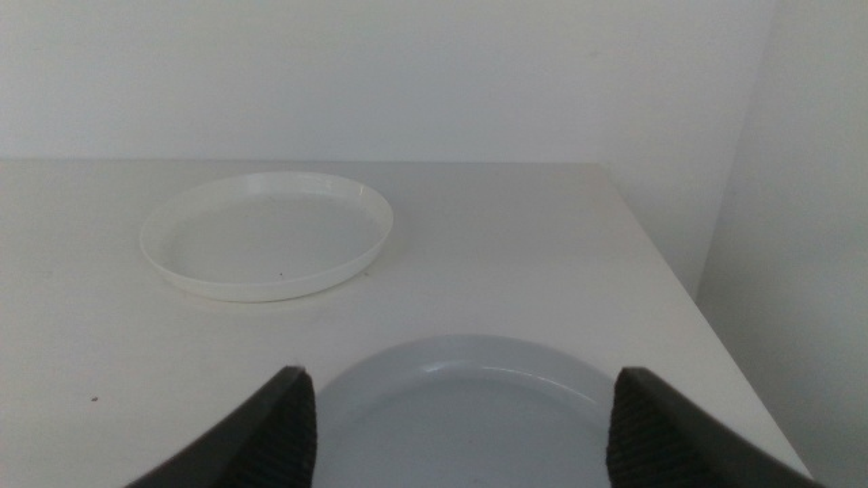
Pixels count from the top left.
Relative to my fingers, the cream-white bowl seen at (266, 232) is on my left.
The gap between the jaw tips and the grey-blue bowl seen at (467, 405) is about 22.4 centimeters.
The axial distance from the jaws to the cream-white bowl seen at (266, 232) is 36.7 centimeters.
